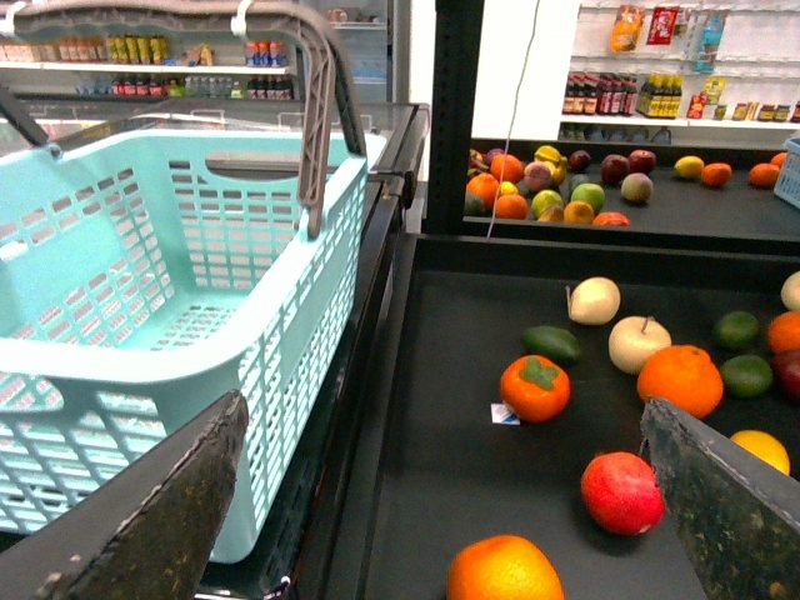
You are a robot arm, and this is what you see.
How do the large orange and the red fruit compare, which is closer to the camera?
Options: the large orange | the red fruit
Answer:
the red fruit
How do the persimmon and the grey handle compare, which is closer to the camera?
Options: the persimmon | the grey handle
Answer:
the grey handle
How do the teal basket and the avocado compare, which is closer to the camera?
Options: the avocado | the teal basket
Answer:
the teal basket
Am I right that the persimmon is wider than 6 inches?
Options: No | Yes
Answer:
No
